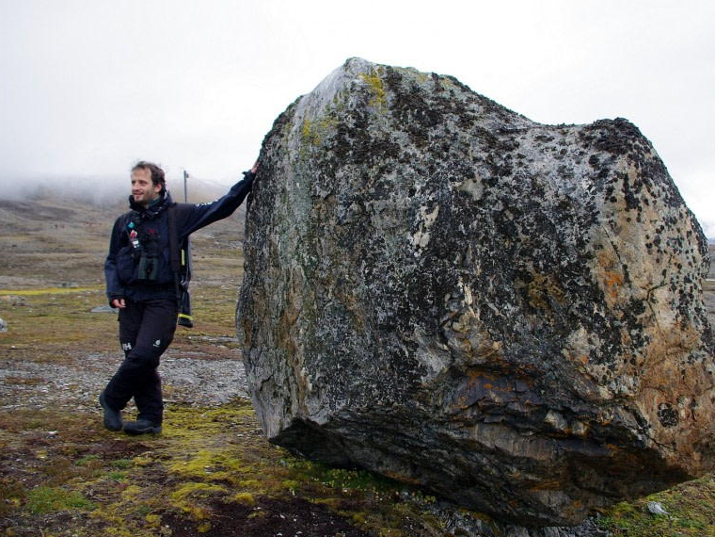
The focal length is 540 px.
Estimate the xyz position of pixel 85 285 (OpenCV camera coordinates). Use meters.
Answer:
(-25.94, 1.64, 52.41)

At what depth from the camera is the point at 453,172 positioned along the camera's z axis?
7.61 metres

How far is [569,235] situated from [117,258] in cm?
761

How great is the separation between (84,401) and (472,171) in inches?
404

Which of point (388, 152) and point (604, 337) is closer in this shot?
point (604, 337)

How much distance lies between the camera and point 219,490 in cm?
798

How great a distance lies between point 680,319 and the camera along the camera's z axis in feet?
22.8

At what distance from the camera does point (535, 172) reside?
291 inches

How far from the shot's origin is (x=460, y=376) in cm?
728

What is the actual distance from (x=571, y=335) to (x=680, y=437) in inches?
81.9

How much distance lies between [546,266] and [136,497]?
642 centimetres

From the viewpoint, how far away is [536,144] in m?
7.74

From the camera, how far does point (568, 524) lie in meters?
8.28

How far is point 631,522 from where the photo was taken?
9.92 metres

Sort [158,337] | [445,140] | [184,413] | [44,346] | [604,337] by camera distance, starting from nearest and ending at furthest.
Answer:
[604,337] < [445,140] < [158,337] < [184,413] < [44,346]

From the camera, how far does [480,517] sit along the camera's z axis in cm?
867

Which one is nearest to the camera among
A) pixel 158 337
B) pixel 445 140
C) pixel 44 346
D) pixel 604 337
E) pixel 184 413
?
pixel 604 337

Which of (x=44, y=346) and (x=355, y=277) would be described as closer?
(x=355, y=277)

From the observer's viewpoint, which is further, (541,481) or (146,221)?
(146,221)

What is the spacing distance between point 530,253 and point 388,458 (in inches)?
155

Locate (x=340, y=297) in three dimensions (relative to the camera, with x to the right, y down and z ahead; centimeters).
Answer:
(-25, 42, 796)

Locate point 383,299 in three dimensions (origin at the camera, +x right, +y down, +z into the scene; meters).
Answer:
(0.37, 0.43, 7.52)

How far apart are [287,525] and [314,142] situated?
5.54 meters
